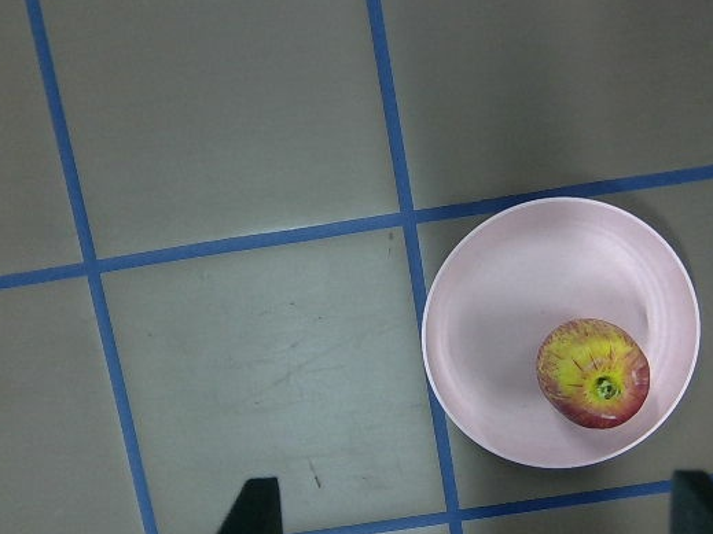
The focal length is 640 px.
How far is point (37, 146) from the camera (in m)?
0.467
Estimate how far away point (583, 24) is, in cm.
45.2
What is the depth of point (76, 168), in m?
0.469
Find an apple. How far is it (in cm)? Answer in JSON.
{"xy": [592, 372], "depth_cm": 41.2}
